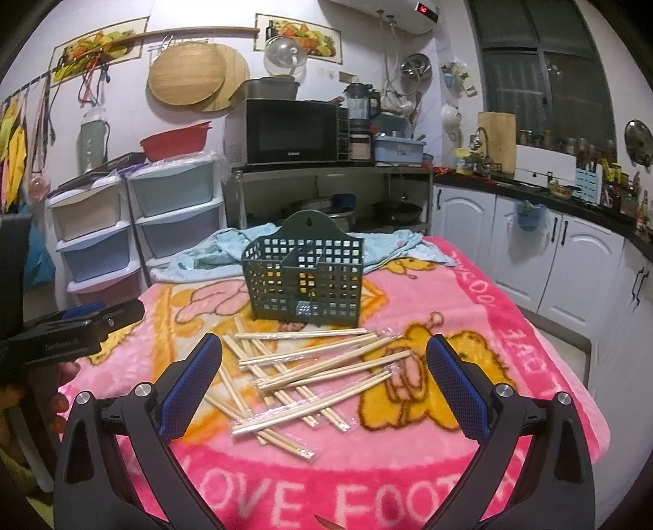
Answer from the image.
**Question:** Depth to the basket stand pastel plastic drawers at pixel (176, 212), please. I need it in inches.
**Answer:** 29.0

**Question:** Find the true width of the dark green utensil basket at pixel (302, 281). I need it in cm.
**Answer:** 17.7

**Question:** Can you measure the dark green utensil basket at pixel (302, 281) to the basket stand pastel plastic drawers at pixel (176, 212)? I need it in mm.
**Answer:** 635

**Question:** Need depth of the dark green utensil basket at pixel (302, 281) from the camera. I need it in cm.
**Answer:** 37.2

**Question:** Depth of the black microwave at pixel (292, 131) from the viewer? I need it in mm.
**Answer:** 847

